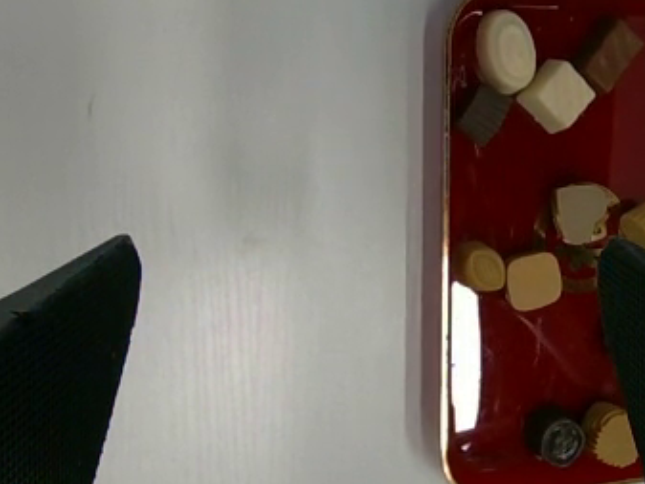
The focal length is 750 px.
Tell me how far into the scene point x=563, y=469 sits, measured from the camera. I need it in cm.
36.4
What distance is there between point x=297, y=52 and point x=433, y=142? I need it in cm.
7.4
Looking at this photo, what's the depth of point x=121, y=431? I need it in cm.
32.5
Estimate the distance between the camera and point x=408, y=90. I need it in cm.
33.3
What distance separates point x=326, y=381 from the camera? I need it in cm.
34.3
From the camera, how far is point x=301, y=73? I need it in cm.
32.1
I want to know how far point x=433, y=142 is from the camera. I need it in cm.
34.0
